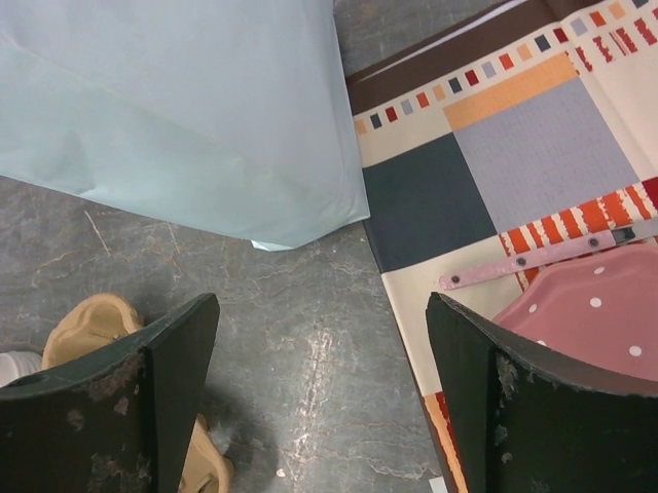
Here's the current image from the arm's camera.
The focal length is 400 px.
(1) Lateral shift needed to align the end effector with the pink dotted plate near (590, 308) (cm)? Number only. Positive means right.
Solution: 17.3
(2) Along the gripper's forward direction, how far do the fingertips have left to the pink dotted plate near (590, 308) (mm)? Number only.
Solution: 55
